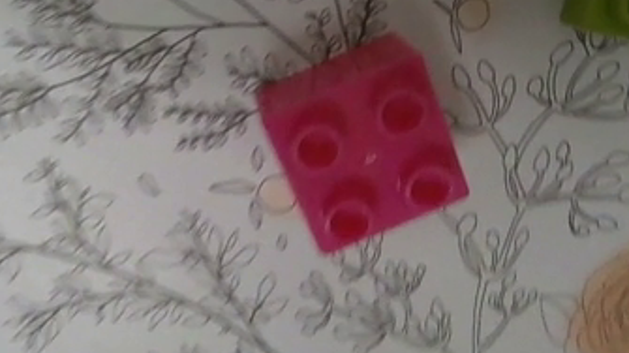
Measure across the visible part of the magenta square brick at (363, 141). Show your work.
Actual size ≈ 3.1 cm
Endpoints: (286, 174), (442, 109)
Size in pixels = √((442 - 286)² + (174 - 109)²) = 169 px
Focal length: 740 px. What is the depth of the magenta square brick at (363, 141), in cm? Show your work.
Depth = focal length × actual size / size in pixels = 740 × 3.1 / 169 = 13.6 cm
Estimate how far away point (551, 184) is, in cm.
16.3
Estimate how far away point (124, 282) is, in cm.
16.6
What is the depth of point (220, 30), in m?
0.15
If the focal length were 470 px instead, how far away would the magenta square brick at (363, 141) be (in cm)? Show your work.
Depth = focal length × actual size / size in pixels = 470 × 3.1 / 169 = 8.6 cm
